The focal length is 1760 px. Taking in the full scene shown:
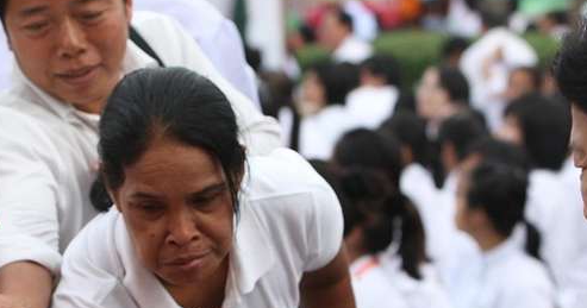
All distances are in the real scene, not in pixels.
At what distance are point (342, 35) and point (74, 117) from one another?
35.3 feet

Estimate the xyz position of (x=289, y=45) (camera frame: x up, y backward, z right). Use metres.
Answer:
(0.90, -14.72, -0.03)

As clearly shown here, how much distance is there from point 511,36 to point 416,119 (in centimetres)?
462

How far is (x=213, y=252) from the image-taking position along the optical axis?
3.07 m

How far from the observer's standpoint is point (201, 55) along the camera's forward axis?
3791 mm

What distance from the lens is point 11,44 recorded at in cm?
346

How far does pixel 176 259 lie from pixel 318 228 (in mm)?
397

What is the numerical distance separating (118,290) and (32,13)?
2.07 feet

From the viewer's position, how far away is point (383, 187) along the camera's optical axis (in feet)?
19.6

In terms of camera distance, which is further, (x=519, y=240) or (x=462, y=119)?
(x=462, y=119)

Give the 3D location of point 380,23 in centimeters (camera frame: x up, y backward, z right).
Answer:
(183, -2477, 121)

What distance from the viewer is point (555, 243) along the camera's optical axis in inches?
329

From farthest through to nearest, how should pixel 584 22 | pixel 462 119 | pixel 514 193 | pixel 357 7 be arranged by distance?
1. pixel 357 7
2. pixel 462 119
3. pixel 514 193
4. pixel 584 22

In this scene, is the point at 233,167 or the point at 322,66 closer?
the point at 233,167

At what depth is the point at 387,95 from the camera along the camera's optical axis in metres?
10.0

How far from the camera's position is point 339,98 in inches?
400

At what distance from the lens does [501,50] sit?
12.3m

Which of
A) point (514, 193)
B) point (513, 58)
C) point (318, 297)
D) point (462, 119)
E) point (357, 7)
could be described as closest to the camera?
point (318, 297)

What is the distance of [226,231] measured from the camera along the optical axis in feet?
10.1

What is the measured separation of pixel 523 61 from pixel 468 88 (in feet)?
4.73

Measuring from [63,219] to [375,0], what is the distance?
67.2 feet

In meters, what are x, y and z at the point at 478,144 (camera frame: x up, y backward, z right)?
(0.04, -7.69, 0.80)

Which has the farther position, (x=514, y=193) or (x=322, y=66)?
(x=322, y=66)
